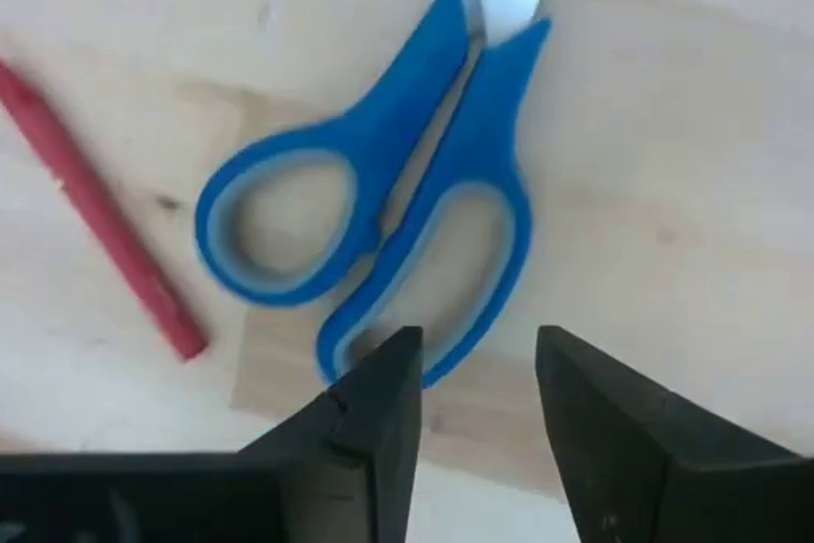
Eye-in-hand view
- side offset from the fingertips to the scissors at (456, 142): 0.5 centimetres left.
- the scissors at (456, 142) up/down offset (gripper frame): 3.8 centimetres up.
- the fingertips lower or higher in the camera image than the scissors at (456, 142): Lower.
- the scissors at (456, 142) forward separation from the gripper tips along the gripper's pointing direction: 2.5 centimetres.
